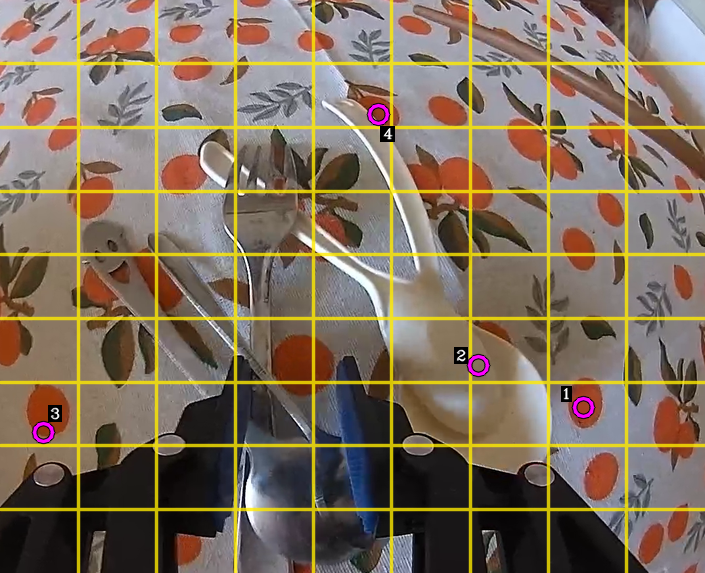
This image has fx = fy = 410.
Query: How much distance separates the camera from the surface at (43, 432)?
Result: In camera coordinates, the surface at (43, 432) has a depth of 11cm.
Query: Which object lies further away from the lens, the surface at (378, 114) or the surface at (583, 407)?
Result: For the surface at (378, 114) versus the surface at (583, 407), the deeper object is the surface at (378, 114).
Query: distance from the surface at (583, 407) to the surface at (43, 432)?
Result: The distance separating the surface at (583, 407) and the surface at (43, 432) is roughly 22cm.
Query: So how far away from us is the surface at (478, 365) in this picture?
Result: The camera depth at the surface at (478, 365) is 13cm.
